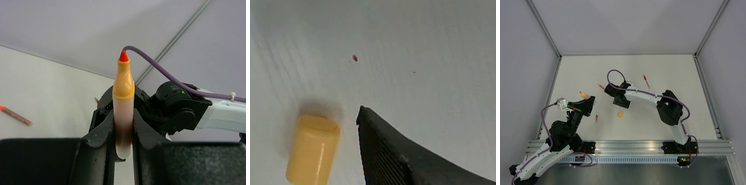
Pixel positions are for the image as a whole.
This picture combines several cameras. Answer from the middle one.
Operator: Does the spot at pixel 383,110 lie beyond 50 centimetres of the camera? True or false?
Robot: False.
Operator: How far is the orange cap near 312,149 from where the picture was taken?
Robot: 19.5 centimetres.
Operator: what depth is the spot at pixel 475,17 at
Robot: 18.4 centimetres.
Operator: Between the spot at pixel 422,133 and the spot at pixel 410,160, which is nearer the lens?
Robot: The spot at pixel 410,160.
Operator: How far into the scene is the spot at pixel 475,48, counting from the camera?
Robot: 19.2 centimetres.
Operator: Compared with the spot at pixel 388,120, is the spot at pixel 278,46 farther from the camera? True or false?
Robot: False.
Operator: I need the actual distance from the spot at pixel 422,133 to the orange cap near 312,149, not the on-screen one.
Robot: 6.1 centimetres.
